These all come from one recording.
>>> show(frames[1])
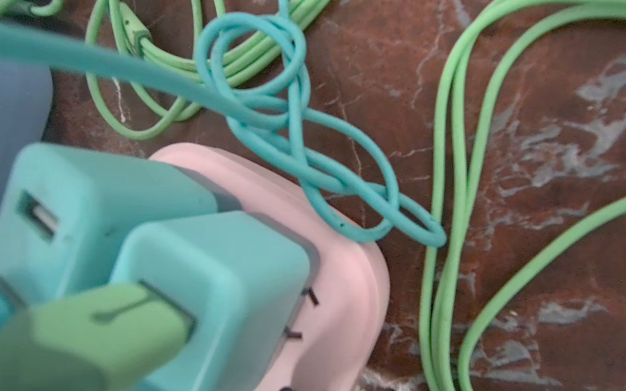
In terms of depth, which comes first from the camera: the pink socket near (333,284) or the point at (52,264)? point at (52,264)
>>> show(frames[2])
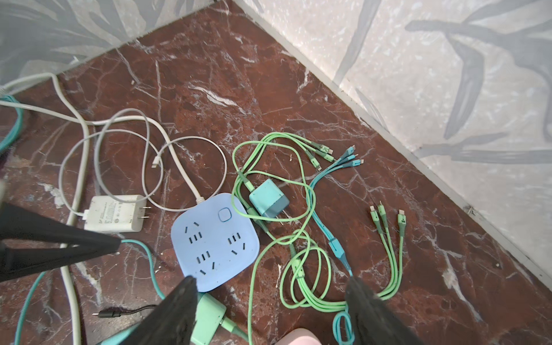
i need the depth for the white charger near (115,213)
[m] 0.259
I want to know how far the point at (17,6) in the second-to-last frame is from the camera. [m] 0.175
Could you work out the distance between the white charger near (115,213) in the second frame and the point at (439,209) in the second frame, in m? 0.481
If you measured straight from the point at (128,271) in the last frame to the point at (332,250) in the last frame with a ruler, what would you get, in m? 0.279
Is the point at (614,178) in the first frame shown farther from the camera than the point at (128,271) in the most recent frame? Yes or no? no
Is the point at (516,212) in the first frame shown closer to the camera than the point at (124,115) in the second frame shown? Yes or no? yes
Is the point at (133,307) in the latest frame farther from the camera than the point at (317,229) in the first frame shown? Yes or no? yes
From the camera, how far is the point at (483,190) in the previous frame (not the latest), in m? 0.108
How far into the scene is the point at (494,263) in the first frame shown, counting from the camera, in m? 0.105
